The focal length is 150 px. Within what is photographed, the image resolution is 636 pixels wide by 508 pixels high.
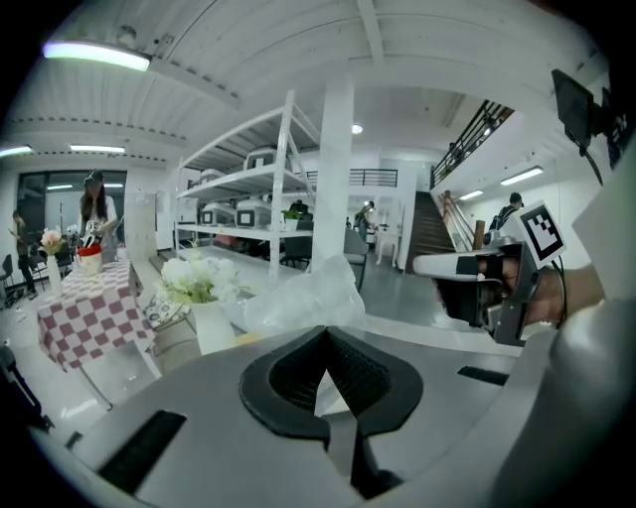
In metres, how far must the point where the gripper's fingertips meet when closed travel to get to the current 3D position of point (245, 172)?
1.15

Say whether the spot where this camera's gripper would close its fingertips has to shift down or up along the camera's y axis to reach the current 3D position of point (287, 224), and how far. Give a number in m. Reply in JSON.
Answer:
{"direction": "up", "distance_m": 0.284}

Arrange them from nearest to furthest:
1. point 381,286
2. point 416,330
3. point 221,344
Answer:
point 221,344 → point 416,330 → point 381,286

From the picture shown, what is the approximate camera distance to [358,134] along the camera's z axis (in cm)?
534.8

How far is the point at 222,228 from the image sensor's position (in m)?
1.10

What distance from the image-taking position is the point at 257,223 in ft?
3.99

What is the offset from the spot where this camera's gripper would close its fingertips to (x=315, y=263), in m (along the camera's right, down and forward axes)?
(-0.067, 0.040, 1.197)

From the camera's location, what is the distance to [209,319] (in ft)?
0.76

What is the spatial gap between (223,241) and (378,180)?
666.1 cm

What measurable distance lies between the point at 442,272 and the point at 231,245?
3.97 m

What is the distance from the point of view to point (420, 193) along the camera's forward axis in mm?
5591

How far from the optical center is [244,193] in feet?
5.46

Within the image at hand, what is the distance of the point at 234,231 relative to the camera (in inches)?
40.66

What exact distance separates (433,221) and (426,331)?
415.8cm

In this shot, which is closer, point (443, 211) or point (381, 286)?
point (381, 286)

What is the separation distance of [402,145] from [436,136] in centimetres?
153.4

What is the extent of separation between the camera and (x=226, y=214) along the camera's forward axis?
1.44 metres

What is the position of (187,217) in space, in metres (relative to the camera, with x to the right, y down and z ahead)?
(-4.296, -1.119, 3.789)

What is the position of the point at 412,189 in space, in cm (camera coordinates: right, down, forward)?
(179.4, -126.9, 259.6)

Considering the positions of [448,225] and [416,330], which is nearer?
[416,330]

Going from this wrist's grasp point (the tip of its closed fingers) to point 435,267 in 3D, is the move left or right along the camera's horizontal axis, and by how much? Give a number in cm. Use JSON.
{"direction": "right", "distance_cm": 11.3}

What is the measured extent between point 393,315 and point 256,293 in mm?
1307

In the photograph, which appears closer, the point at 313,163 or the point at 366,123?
the point at 366,123

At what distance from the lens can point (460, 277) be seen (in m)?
0.12

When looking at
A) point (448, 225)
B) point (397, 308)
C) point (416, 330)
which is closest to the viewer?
point (416, 330)

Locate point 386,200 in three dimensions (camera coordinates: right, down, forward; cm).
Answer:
(286.8, -234.5, 629.3)

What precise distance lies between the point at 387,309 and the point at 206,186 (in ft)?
7.29
